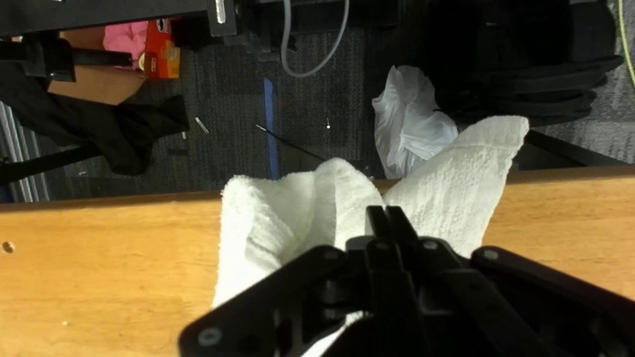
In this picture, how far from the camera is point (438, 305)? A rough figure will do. 10 centimeters
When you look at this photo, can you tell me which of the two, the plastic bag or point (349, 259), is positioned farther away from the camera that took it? the plastic bag
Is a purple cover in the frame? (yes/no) no
